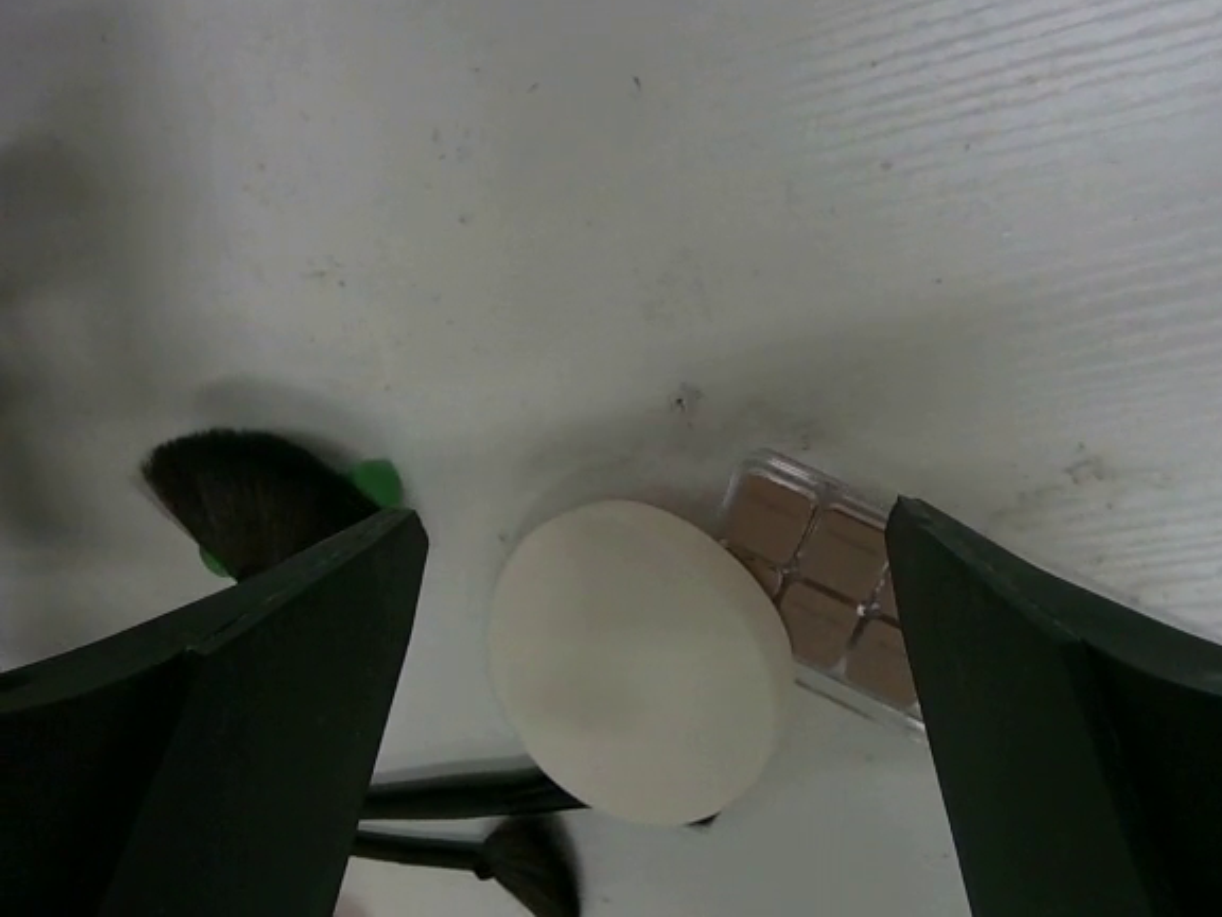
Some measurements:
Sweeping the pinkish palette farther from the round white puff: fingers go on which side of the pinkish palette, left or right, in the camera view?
left
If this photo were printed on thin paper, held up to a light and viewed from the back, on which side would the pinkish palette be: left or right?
left
